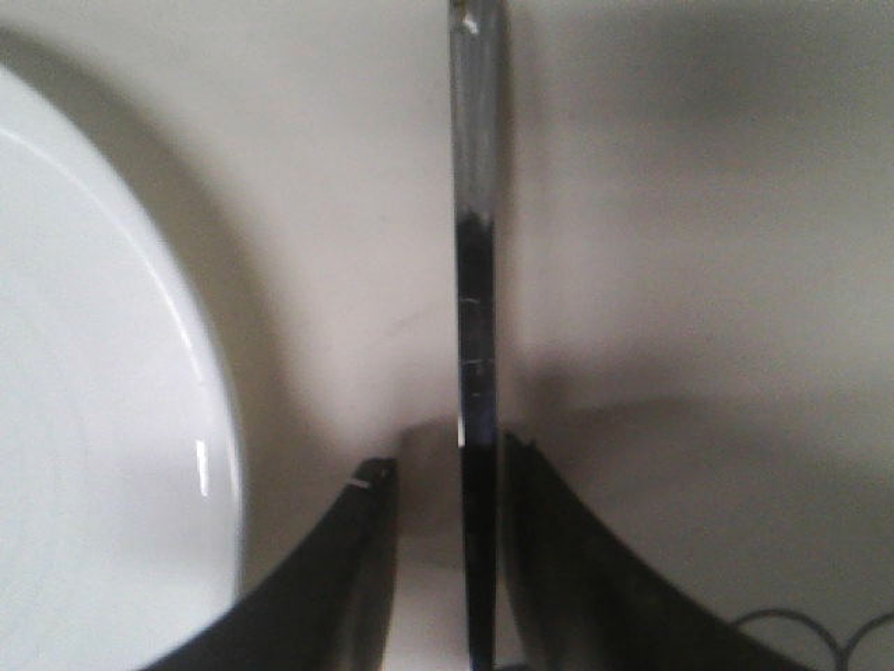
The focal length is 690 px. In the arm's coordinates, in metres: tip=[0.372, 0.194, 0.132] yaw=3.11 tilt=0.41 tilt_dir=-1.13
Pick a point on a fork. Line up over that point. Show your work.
Fork: at (475, 280)
Spot straight below the gripper: (470, 493)
Error right in the picture ≈ 0.002 m
Error up in the picture ≈ 0.038 m
Picture right, in the arm's axes = (cos(yaw), sin(yaw)) = (cos(3.11), sin(3.11)) = (-1.000, 0.032)
Picture up, in the arm's axes = (-sin(yaw), cos(yaw)) = (-0.032, -1.000)
Move = error right · picture right + error up · picture up = 0.002 · (-1.000, 0.032) + 0.038 · (-0.032, -1.000) = (-0.003, -0.038) m
New position = tip + move = (0.372, 0.194) + (-0.003, -0.038) = (0.369, 0.156) m
Distance to move = √((-0.003)² + (-0.038)²) = 0.038 m
Lined up before moving (within 0.02 m)? 0.038 ≥ 0.02, so no
